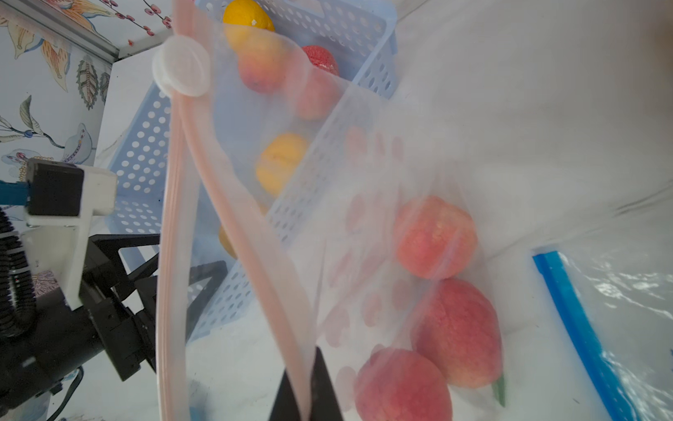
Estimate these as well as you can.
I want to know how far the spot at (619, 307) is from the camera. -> About 21.5 centimetres
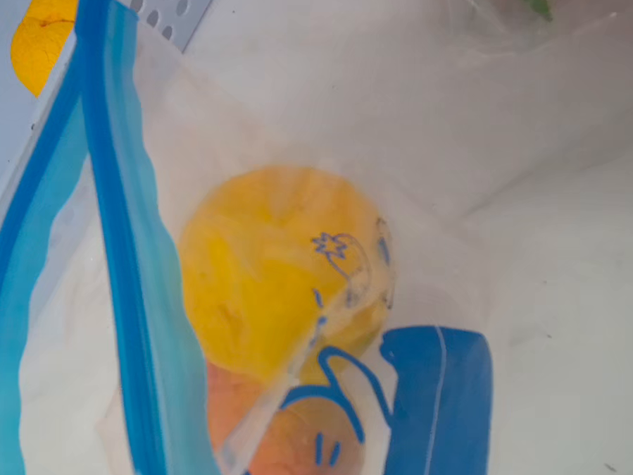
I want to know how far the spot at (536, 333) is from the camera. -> About 21.3 centimetres
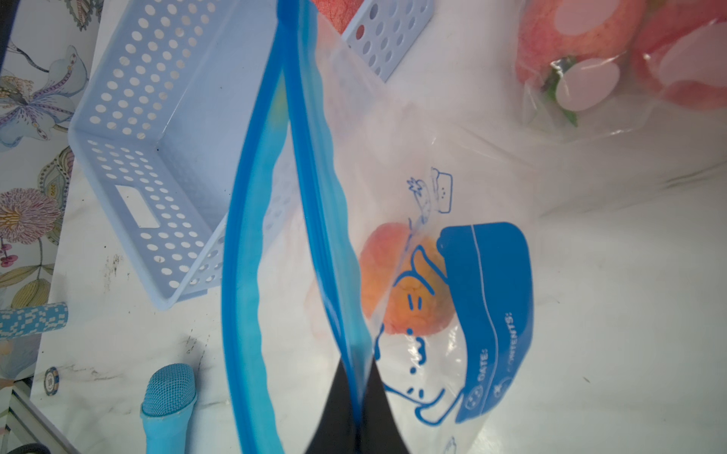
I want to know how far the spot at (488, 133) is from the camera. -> About 19.6 centimetres
